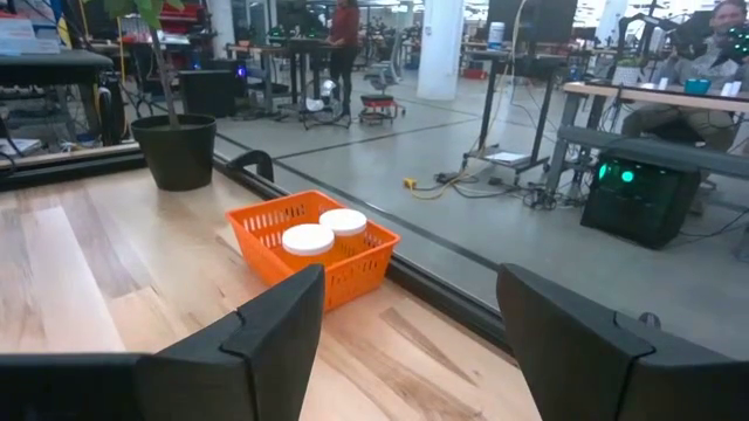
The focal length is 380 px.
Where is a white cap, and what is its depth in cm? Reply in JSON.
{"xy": [308, 239], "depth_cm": 33.0}
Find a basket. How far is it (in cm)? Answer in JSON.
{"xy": [357, 262], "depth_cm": 33.3}
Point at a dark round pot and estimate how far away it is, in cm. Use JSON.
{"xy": [178, 150], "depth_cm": 54.5}
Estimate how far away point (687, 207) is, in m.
2.257
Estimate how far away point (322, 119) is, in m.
4.606
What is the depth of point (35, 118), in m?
3.365
